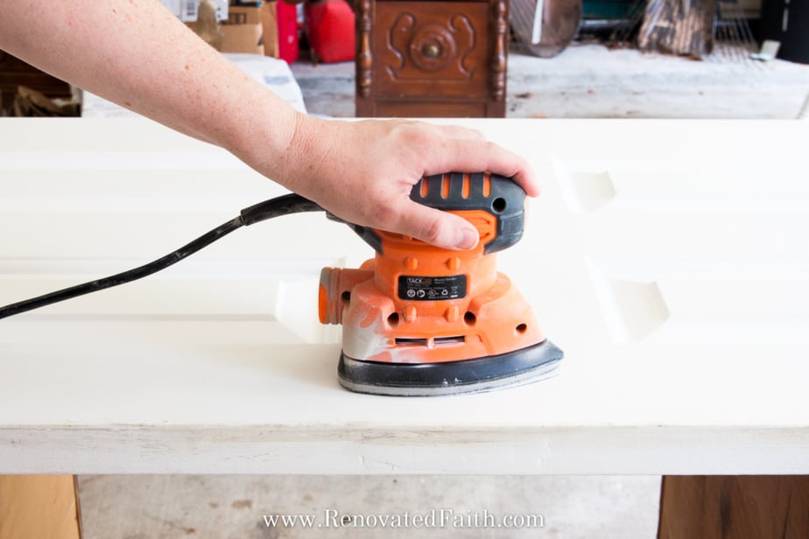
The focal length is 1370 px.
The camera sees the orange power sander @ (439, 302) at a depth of 0.821m.
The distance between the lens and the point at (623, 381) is 0.827m.
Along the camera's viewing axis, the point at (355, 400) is 0.809m out.
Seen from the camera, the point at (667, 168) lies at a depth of 1.141m.
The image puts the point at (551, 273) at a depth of 0.963m.
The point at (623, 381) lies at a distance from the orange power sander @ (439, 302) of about 0.121m.
